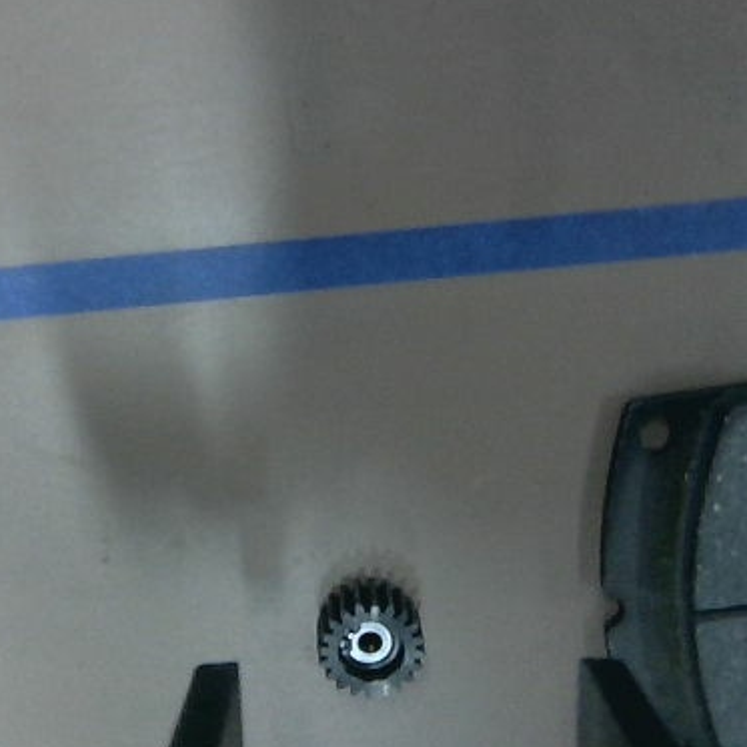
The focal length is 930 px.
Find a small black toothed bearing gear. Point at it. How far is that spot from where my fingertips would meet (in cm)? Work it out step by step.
Where the fingertips would meet: at (407, 708), depth: about 16.0 cm
Small black toothed bearing gear: at (367, 623), depth: about 19.5 cm
Forward = object depth - fingertip depth = 19.5 - 16.0 = 3.5 cm
Right of the fingertips: about -0.6 cm
Down from the fingertips: about -0.5 cm
Distance = sqrt(forward^2 + right^2 + down^2) = sqrt(3.5^2 + (-0.6)^2 + (-0.5)^2) = 3.6 cm
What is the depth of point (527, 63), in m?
0.170
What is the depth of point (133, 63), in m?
0.168
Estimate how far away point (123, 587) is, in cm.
19.5
